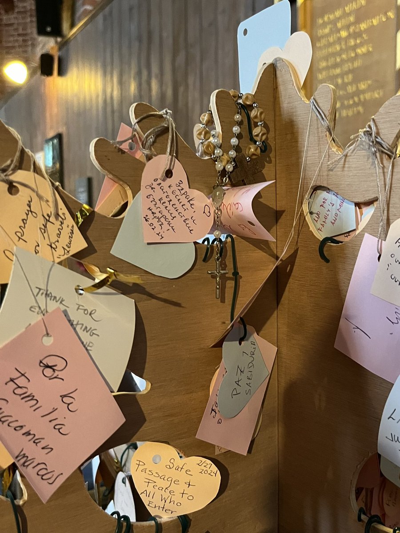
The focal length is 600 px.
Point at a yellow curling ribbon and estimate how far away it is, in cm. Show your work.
Location: (109, 280)
Edge pixels: (75, 288), (139, 275)
Span in pixels = sqrt((139 - 75)^2 + (288 - 275)^2) = 65 px
Real span: about 4.1 cm
Distance from the camera = focal length * real span / span in pixels = 600 * 4.1 / 65 = 37.8 cm
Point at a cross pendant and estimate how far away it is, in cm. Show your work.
Location: (218, 275)
Edge pixels: (217, 255), (218, 299)
Span in pixels = sqrt((218 - 217)^2 + (299 - 255)^2) = 44 px
Real span: about 3.1 cm
Distance from the camera = focal length * real span / span in pixels = 600 * 3.1 / 44 = 42.3 cm
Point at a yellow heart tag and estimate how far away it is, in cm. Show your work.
Location: (173, 480)
Edge pixels: (130, 466), (216, 495)
Span in pixels = sqrt((216 - 130)^2 + (495 - 466)^2) = 91 px
Real span: about 6.3 cm
Distance from the camera = focal length * real span / span in pixels = 600 * 6.3 / 91 = 41.5 cm
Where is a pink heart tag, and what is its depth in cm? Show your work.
Location: (172, 204)
Edge pixels: (150, 161), (191, 242)
Span in pixels = sqrt((191 - 150)^2 + (242 - 161)^2) = 91 px
Real span: about 6.1 cm
Distance from the camera = focal length * real span / span in pixels = 600 * 6.1 / 91 = 40.2 cm
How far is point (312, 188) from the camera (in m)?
0.43
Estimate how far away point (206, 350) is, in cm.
42.9
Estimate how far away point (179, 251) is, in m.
0.41
